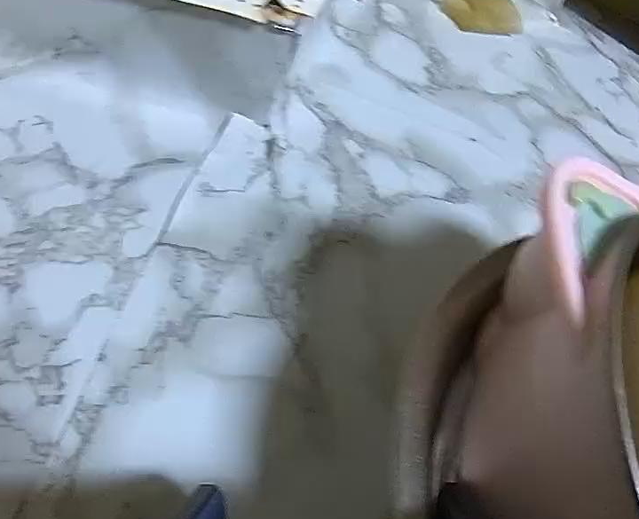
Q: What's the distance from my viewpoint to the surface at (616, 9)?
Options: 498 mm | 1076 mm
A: 498 mm
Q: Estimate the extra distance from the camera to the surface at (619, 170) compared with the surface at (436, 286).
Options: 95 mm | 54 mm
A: 95 mm
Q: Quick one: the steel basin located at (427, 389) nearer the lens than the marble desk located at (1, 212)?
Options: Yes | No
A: Yes
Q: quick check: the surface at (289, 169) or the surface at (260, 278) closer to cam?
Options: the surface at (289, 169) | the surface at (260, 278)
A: the surface at (260, 278)
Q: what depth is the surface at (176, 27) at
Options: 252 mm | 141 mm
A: 252 mm
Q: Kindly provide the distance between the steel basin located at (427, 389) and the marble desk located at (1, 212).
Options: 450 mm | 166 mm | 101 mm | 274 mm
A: 166 mm
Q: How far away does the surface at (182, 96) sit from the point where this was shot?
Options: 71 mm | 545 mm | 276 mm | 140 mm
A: 276 mm
